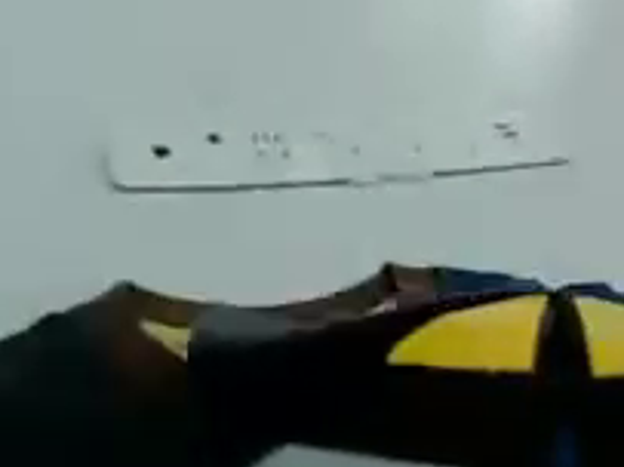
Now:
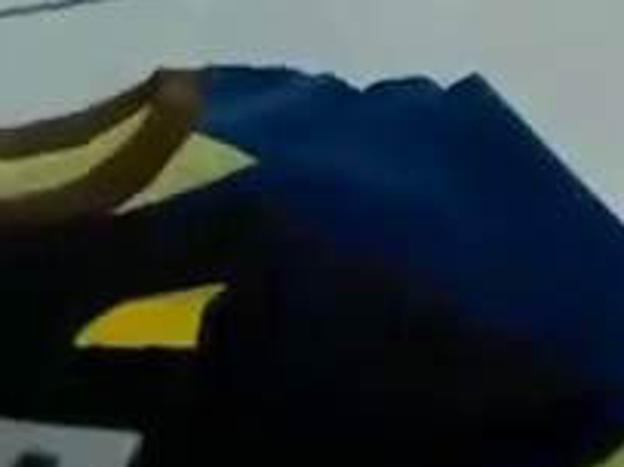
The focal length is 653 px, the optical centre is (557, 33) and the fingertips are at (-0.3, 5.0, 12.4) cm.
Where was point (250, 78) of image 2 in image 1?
[474, 281]
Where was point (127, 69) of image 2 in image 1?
[357, 262]
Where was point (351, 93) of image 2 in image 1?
[552, 297]
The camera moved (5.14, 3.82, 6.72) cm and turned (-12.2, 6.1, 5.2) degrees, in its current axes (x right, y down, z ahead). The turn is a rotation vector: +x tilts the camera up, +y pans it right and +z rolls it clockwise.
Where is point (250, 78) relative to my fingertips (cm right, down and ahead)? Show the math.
Same point in image 1: (474, 281)
Lens distortion: too large to triangulate
Depth ≈ 22.2 cm
Right of the camera ≈ -11.4 cm
Down from the camera ≈ 1.7 cm
Offset = (right, down, depth) - fingertips = (-11.4, 1.7, 22.2) - (-0.3, 5.0, 12.4) = (-11.1, -3.3, 9.8) cm
Is that point where the fingertips would close? no
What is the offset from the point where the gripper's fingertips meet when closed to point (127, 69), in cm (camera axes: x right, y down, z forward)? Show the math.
Same point in image 1: (357, 262)
Lens distortion: too large to triangulate
Depth ≈ 21.0 cm
Right of the camera ≈ -16.5 cm
Down from the camera ≈ 1.4 cm
Offset = (right, down, depth) - fingertips = (-16.5, 1.4, 21.0) - (-0.3, 5.0, 12.4) = (-16.2, -3.6, 8.6) cm
Is that point where the fingertips would close? no
